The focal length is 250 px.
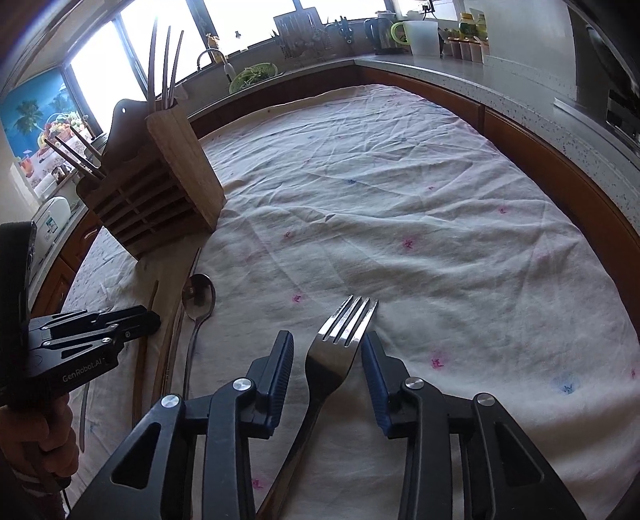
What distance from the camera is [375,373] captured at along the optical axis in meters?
0.089

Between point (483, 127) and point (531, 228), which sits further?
point (483, 127)

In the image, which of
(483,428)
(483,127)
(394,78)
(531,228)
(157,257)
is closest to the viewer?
(483,428)

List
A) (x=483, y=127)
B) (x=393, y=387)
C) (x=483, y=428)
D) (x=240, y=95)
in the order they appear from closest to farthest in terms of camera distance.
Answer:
(x=483, y=428) < (x=393, y=387) < (x=483, y=127) < (x=240, y=95)

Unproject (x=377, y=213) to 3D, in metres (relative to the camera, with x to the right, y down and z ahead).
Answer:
(0.040, -0.047, 0.182)

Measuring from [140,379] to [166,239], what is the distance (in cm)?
16.0

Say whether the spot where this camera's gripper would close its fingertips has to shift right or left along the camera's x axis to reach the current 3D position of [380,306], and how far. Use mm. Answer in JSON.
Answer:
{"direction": "right", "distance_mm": 31}

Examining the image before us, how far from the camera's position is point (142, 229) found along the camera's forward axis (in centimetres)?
22.1

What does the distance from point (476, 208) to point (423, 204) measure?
0.043 m

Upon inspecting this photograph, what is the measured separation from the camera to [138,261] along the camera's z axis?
0.250 meters

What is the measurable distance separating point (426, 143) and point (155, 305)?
1.076 feet

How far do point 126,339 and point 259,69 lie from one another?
1.523 meters

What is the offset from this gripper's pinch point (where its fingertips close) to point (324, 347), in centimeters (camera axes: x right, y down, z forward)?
(-0.2, 0.0, -0.9)

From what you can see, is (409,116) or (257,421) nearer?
(257,421)

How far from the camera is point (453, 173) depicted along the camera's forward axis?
18.9cm

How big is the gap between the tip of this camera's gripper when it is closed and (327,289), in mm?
38

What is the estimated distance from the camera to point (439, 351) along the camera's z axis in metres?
0.113

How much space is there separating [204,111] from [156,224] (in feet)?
3.659

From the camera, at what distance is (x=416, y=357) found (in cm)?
11.4

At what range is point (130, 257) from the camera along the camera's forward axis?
0.874 feet

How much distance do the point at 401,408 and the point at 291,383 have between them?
0.229 ft

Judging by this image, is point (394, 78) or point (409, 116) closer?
point (409, 116)

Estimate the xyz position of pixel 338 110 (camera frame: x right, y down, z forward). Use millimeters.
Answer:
(24, -293, 371)

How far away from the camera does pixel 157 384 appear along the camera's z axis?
5.45 inches

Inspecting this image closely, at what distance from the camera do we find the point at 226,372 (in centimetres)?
13.6

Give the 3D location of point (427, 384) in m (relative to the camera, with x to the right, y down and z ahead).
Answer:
(0.036, 0.039, 0.075)

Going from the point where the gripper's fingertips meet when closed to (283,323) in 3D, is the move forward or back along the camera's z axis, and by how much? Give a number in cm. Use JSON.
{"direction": "forward", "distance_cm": 1.9}
